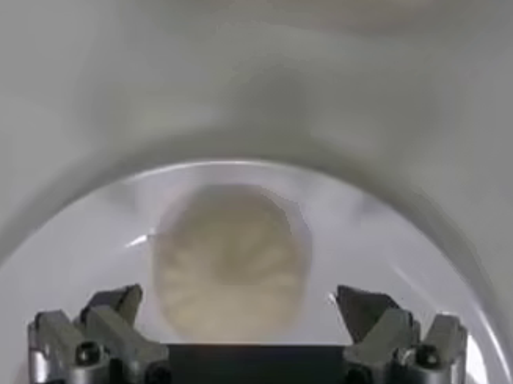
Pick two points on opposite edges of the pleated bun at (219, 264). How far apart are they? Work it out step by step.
Actual size ≈ 8.8 cm
Endpoints: (152, 264), (309, 264)
Size in the image = 309 - 152 = 157 px
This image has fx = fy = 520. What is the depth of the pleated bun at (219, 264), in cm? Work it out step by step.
Depth = focal length · actual size / size in the image = 520 · 8.8 / 157 = 29.1 cm
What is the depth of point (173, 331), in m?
0.290
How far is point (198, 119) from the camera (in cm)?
31.2
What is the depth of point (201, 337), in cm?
29.0
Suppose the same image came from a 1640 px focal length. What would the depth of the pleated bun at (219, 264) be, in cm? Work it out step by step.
Depth = focal length · actual size / size in the image = 1640 · 8.8 / 157 = 91.9 cm
